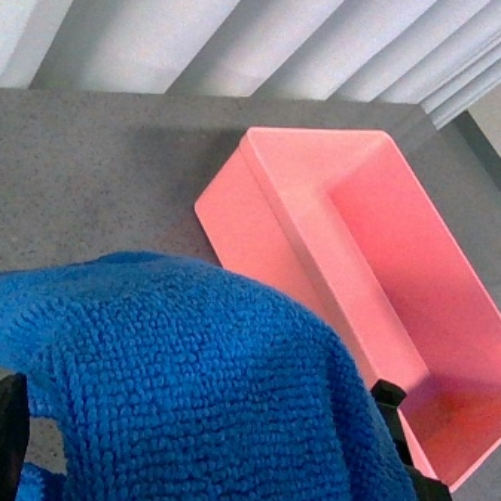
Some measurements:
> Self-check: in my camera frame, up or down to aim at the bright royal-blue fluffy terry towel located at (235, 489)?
Down
